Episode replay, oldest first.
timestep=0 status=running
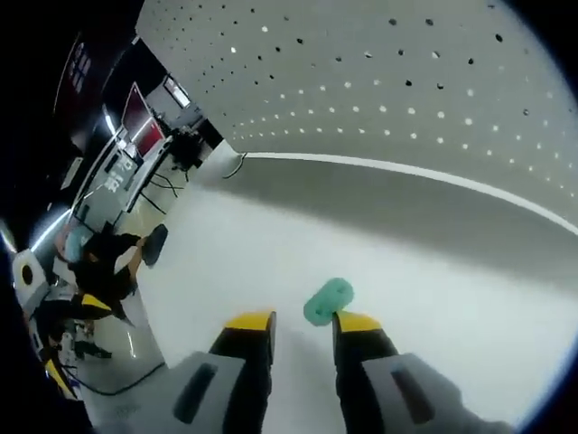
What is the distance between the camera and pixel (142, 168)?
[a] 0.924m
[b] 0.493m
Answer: [b]
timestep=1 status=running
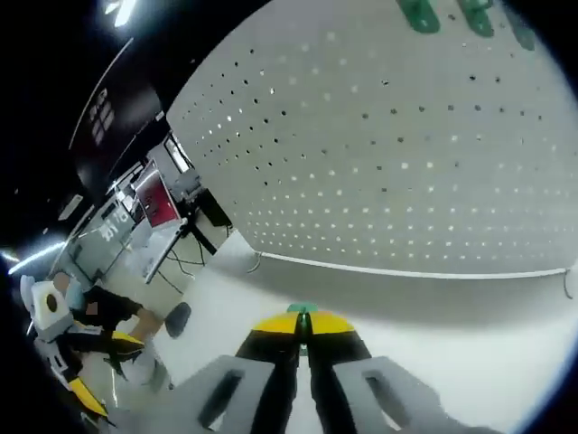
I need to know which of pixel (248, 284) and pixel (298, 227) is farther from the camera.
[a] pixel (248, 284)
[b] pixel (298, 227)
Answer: [a]
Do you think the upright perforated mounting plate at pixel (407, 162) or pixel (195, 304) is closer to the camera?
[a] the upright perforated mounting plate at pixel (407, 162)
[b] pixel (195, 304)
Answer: [a]
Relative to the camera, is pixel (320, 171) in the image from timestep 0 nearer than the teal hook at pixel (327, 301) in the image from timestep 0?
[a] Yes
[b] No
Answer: [b]
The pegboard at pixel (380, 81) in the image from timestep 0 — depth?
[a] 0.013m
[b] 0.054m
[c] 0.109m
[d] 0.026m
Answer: [c]
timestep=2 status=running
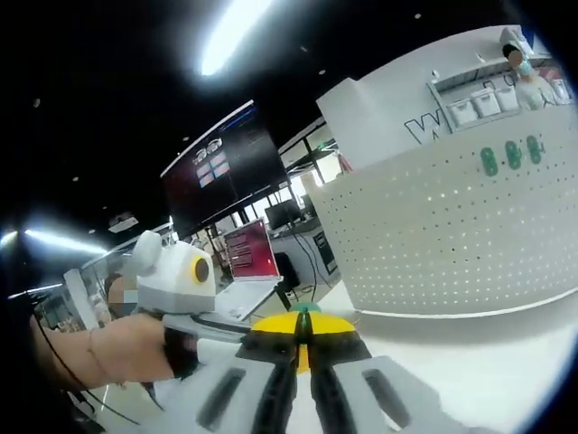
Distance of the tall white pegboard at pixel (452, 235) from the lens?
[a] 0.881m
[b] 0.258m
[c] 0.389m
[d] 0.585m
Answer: [b]
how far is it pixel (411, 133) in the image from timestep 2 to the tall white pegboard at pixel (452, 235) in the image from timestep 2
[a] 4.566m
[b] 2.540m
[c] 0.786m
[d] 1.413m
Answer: [b]
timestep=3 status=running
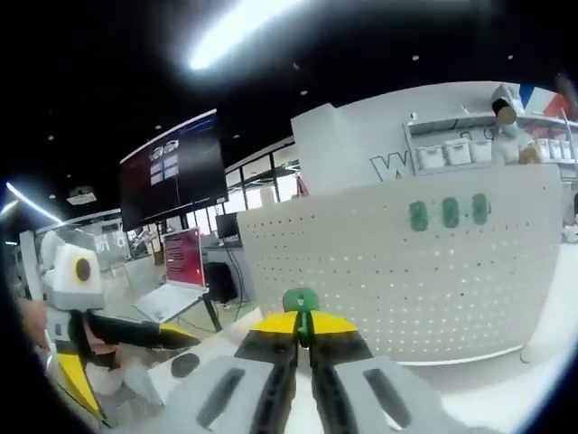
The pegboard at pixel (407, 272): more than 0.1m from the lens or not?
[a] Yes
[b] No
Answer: [a]
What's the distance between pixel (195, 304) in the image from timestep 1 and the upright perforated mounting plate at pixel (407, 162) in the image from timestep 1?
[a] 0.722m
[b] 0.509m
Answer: [b]
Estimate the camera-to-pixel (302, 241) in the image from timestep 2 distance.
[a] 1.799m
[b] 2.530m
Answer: [b]
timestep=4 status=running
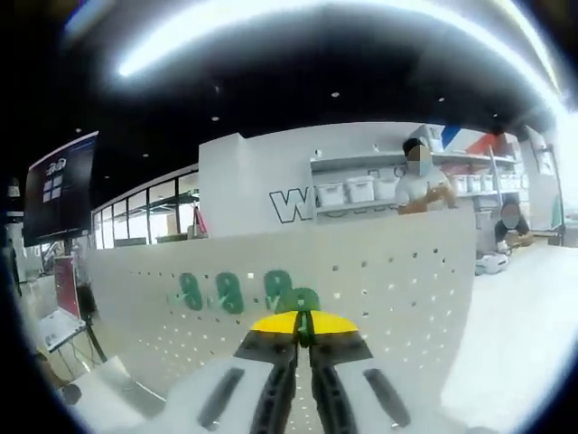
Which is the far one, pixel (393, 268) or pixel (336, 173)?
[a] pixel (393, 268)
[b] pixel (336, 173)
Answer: [b]
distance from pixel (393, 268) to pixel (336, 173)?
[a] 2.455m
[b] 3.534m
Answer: [a]
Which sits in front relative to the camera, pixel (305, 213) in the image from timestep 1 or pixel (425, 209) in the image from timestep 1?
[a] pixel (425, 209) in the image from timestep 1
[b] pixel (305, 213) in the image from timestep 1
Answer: [a]
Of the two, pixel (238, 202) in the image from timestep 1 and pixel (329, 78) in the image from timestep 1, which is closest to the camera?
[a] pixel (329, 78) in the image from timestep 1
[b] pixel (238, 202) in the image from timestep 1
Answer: [a]
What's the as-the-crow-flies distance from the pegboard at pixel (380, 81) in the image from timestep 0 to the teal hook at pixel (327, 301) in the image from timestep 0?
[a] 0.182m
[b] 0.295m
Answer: [a]
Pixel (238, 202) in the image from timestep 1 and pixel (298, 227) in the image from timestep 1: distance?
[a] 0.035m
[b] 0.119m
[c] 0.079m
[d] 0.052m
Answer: [b]
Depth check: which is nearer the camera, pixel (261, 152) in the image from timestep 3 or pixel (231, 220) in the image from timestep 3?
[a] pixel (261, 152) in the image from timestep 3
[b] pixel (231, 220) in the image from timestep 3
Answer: [b]
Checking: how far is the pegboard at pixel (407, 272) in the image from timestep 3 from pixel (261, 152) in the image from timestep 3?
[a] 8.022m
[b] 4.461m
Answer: [b]
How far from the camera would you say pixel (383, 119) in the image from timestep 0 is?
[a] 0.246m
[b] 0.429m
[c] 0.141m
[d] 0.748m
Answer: [c]
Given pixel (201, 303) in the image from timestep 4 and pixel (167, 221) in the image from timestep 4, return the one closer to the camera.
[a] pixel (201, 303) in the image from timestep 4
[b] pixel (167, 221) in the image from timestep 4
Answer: [a]
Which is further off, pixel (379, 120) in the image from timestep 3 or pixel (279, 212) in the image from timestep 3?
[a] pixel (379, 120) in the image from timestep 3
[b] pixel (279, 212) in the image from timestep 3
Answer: [a]
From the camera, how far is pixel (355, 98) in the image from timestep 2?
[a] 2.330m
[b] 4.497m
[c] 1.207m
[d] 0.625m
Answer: [a]
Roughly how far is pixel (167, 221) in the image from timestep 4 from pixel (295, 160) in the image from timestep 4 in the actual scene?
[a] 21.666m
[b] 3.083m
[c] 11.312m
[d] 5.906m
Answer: [b]
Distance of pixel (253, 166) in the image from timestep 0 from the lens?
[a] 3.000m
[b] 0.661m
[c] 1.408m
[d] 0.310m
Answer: [d]
